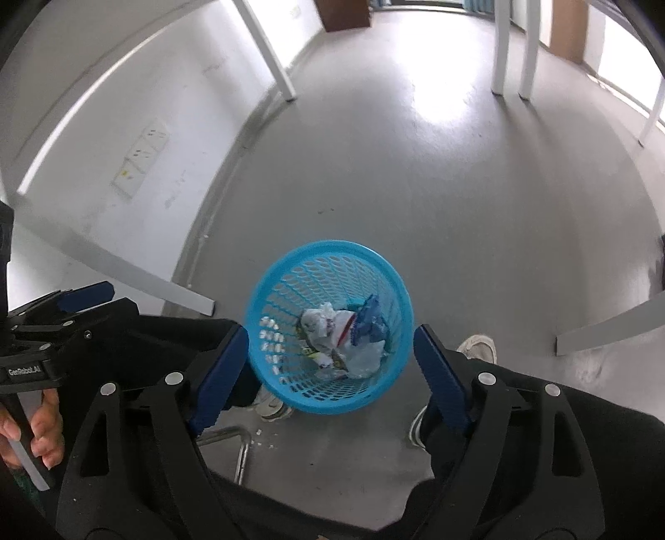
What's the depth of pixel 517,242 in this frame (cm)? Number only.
55.5
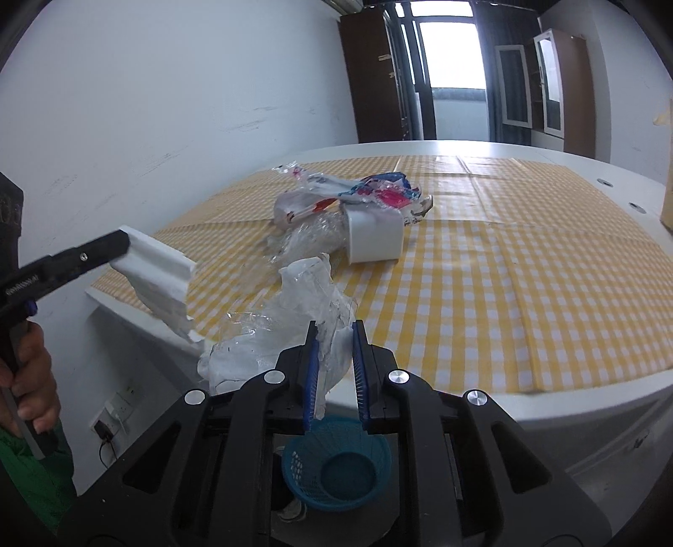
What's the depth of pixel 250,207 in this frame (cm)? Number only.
56.8
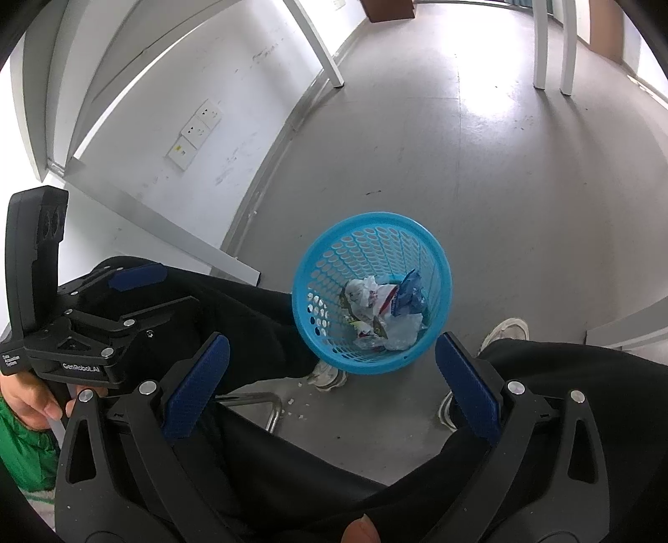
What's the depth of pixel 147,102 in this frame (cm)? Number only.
47.0
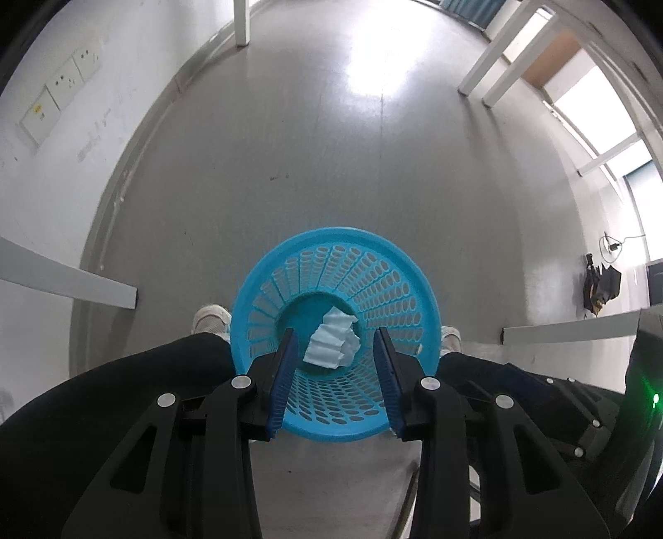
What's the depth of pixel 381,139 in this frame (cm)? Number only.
68.3
